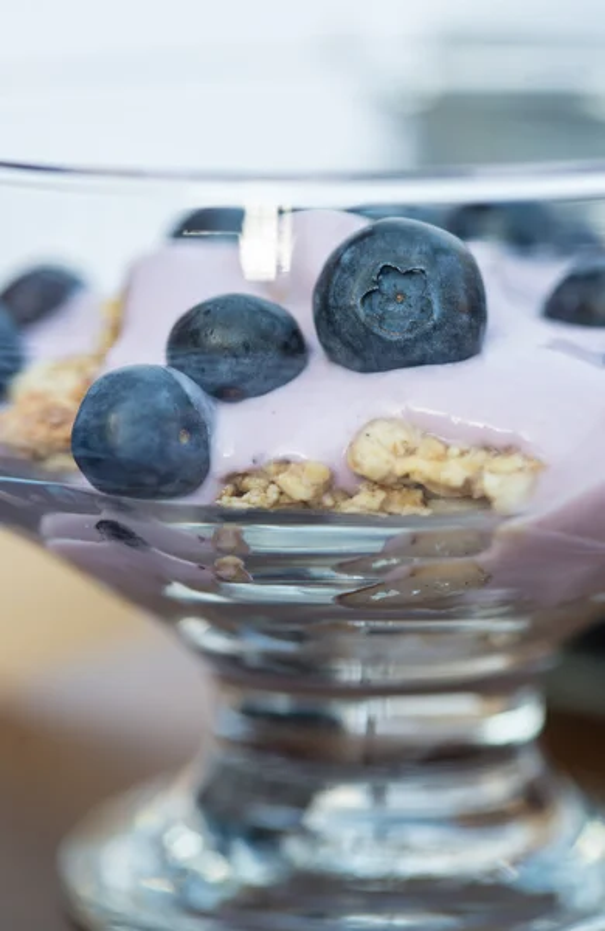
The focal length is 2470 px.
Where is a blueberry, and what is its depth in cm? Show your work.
Position in the image: (399, 298)
Edge pixels: (314, 308), (483, 290)
Size in pixels = sqrt((483 - 314)**2 + (308 - 290)**2) = 170 px
Physical size ~ 1.4 cm
Depth = focal length * physical size / size in pixels = 2470 * 1.4 / 170 = 20.3 cm
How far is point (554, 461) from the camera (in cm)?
20.0
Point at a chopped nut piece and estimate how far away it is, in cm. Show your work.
Position in the image: (441, 466)
Edge pixels: (349, 446), (532, 484)
Size in pixels = sqrt((532 - 349)**2 + (484 - 446)**2) = 187 px
Physical size ~ 1.5 cm
Depth = focal length * physical size / size in pixels = 2470 * 1.5 / 187 = 19.8 cm
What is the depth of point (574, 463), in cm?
20.0
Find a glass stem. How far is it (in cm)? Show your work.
Position in the image: (382, 778)
Edge pixels: (196, 778), (553, 778)
Size in pixels = 553 - 196 = 357 px
Physical size ~ 3.5 cm
Depth = focal length * physical size / size in pixels = 2470 * 3.5 / 357 = 24.2 cm
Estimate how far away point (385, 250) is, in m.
0.206
